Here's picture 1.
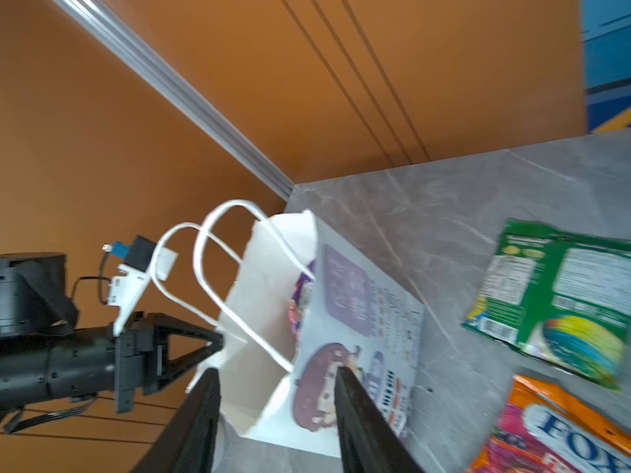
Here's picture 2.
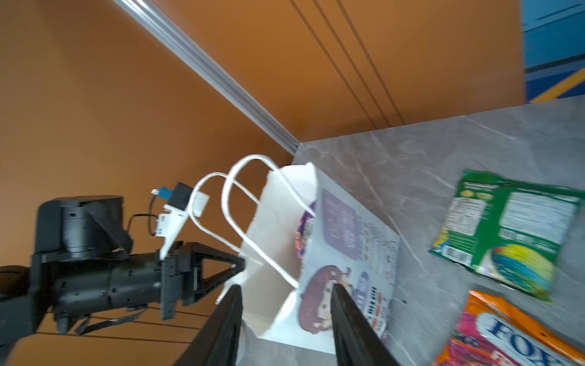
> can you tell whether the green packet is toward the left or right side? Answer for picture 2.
right
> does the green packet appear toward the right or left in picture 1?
right
